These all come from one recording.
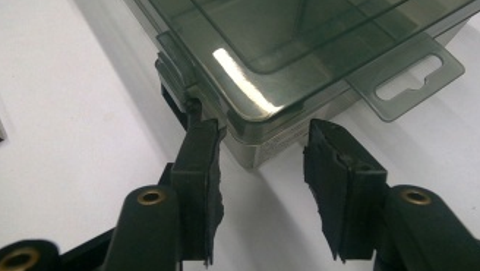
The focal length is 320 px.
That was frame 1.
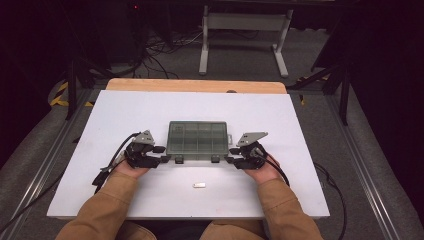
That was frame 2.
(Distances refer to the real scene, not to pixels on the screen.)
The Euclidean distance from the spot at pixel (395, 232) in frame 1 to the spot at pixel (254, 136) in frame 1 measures 4.7 cm.
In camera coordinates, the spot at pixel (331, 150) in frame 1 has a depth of 7.9 cm.
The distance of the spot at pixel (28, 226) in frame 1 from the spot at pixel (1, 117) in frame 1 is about 5.4 cm.
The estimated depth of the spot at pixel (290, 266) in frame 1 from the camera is 11.7 cm.
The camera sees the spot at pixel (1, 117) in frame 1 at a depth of 14.1 cm.
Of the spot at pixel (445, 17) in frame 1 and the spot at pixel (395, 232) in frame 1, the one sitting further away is the spot at pixel (445, 17) in frame 1.
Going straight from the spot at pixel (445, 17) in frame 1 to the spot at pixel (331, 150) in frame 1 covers 7.9 cm.
